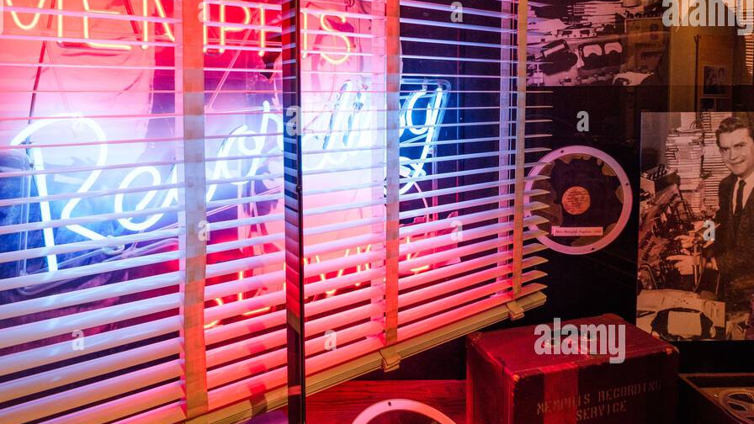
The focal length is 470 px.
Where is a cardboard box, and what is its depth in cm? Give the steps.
Pixel: (572, 400)
Edge pixels: (467, 405), (675, 399)
Apparent span = √((675 - 467)² + (405 - 399)²) = 208 px
True span ≈ 36.6 cm
Depth = focal length · true span / apparent span = 470 · 36.6 / 208 = 82.7 cm
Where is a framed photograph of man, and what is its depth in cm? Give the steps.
Pixel: (714, 225)
Edge pixels: (708, 338), (721, 111)
Apparent span = √((721 - 708)² + (338 - 111)²) = 227 px
True span ≈ 47.3 cm
Depth = focal length · true span / apparent span = 470 · 47.3 / 227 = 97.9 cm
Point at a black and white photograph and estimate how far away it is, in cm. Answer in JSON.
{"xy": [641, 2], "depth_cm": 96.0}
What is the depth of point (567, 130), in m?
0.991
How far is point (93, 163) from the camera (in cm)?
80.4
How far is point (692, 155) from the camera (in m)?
0.968
